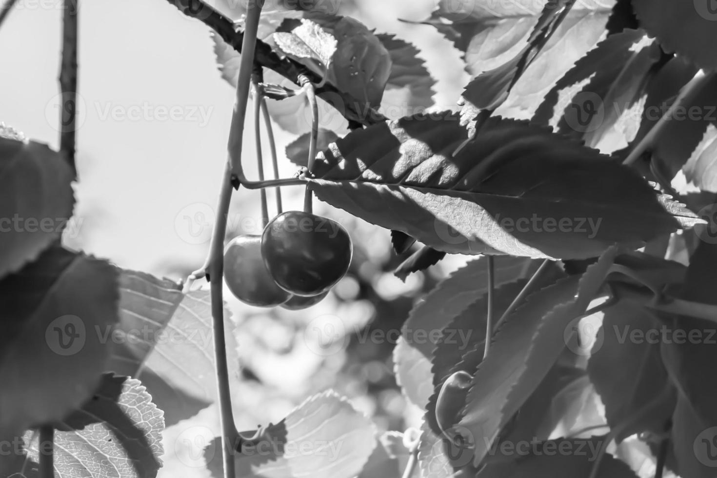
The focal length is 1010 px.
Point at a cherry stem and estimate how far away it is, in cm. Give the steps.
Pixel: (259, 145)
Edge pixels: (254, 73), (265, 227)
Apparent span = √((265 − 254)² + (227 − 73)²) = 154 px
Actual span ≈ 3.8 cm
Depth = focal length × actual span ÷ apparent span = 1010 × 3.8 ÷ 154 = 24.9 cm
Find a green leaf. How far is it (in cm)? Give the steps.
Pixel: (489, 190)
Edge pixels: (315, 164), (693, 218)
Apparent span = √((693 − 315)² + (218 − 164)²) = 382 px
Actual span ≈ 7.4 cm
Depth = focal length × actual span ÷ apparent span = 1010 × 7.4 ÷ 382 = 19.6 cm
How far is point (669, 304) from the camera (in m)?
0.204
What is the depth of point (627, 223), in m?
0.189
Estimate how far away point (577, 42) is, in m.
0.259
